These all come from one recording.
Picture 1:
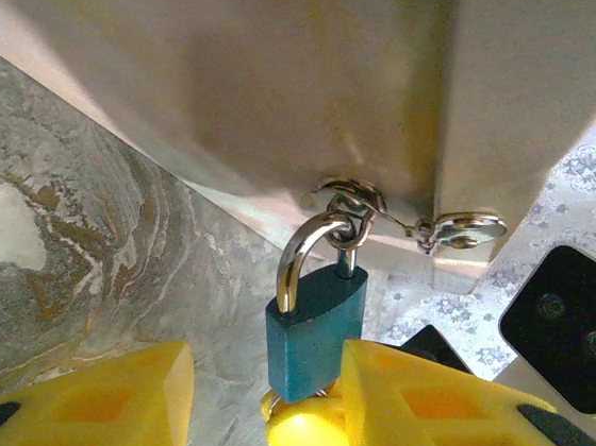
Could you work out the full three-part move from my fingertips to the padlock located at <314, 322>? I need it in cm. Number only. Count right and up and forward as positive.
[+1.1, +0.9, +0.3]

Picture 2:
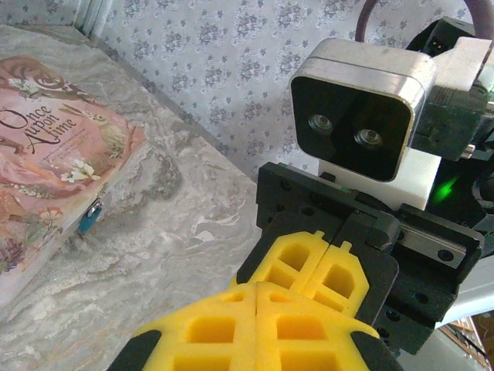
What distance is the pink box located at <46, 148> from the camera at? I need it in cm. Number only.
31.0

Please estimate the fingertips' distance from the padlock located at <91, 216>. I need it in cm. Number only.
30.6

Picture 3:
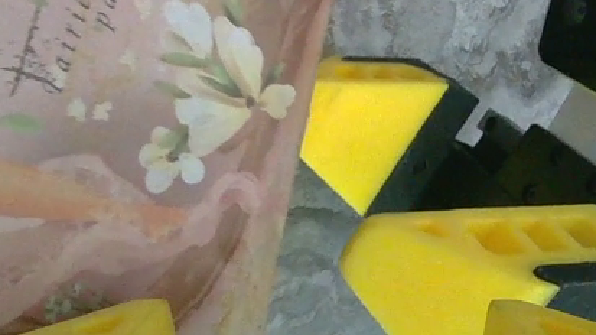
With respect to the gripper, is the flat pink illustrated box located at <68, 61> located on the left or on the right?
left

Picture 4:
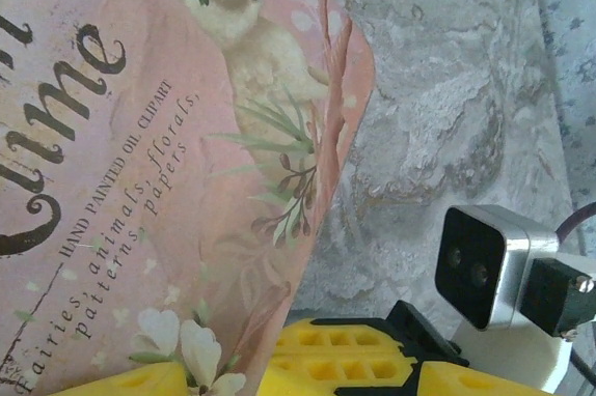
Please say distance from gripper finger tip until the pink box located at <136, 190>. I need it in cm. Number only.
5.8

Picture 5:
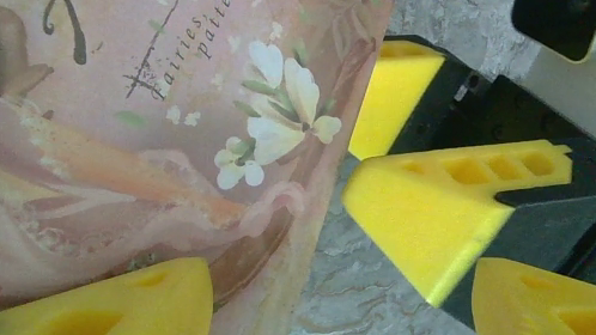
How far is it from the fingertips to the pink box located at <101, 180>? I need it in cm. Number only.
5.0

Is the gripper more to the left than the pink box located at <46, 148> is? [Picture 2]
Nope.

